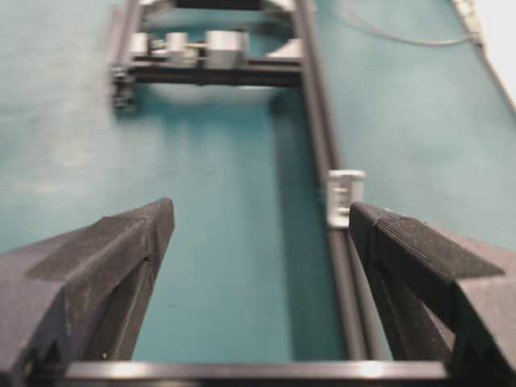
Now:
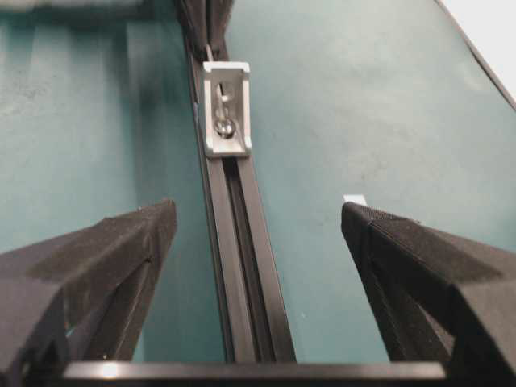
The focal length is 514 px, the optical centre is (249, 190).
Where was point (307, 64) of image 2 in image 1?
[391, 147]
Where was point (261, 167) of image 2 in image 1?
hidden
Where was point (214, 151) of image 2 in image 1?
[335, 225]
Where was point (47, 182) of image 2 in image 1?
[223, 237]
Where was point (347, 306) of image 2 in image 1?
hidden
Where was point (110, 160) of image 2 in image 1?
[260, 222]
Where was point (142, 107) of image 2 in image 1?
[277, 183]
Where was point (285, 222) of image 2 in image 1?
hidden
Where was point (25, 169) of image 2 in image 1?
[209, 228]
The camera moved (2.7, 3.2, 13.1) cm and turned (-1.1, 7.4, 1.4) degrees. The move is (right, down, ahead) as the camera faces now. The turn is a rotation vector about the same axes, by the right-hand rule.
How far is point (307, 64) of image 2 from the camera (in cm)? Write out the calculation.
Same point in image 1: (391, 147)
Lens distortion: small
Corrected for the turn = (391, 147) rotated by (1.1, -7.4, -1.4) degrees = (321, 136)
Shift in y = 136 - 64 = 72 px
Pixels from centre = 136 - 190 = -54 px
Depth = (focal length × move down - pixels from centre × move ahead) / shift = (514 × 3.2 - (-54) × 13.1) / 72 = (1644.8 - (-707.4)) / 72 = 2352.2 / 72 = 32.7 cm
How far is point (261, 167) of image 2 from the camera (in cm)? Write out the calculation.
Same point in image 1: hidden, so can't triangulate
Depth ≈ 26.4 cm
